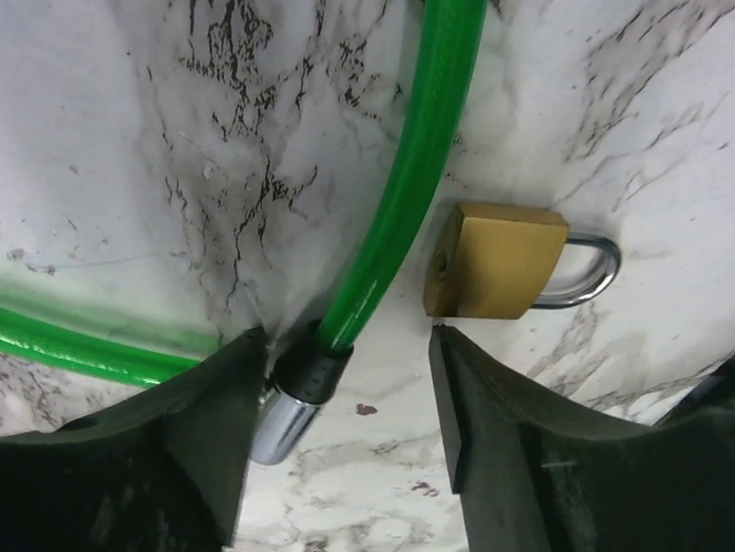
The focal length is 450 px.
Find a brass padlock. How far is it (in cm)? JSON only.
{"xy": [498, 252], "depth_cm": 12.1}
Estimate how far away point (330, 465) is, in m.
0.212
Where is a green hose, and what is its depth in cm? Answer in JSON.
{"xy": [453, 22], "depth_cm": 9.1}
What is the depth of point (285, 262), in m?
0.132
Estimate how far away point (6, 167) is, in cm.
10.7
